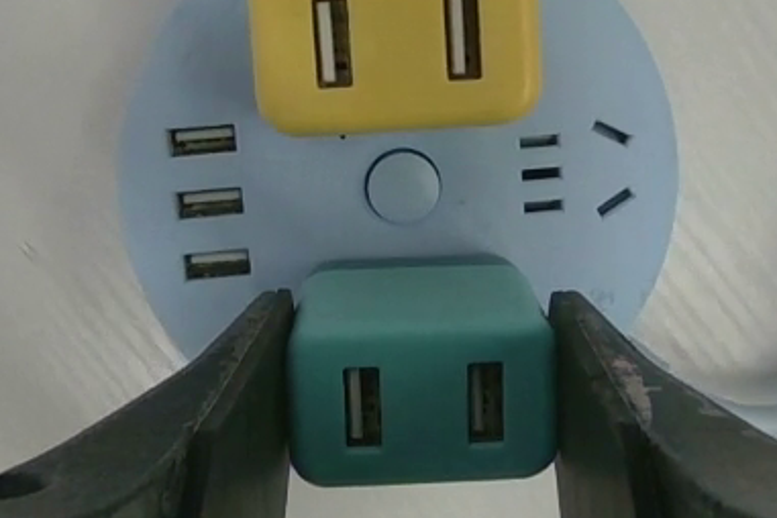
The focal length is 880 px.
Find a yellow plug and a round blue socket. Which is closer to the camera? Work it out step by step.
Yellow plug: at (396, 45), depth ≈ 13.3 cm
Round blue socket: at (253, 202), depth ≈ 16.4 cm
Depths: 13.3 < 16.4
Closer to the camera: yellow plug
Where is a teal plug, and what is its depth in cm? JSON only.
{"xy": [421, 351], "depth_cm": 12.4}
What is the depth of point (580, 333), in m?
0.12
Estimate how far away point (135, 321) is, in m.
0.19
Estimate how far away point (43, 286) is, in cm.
19.1
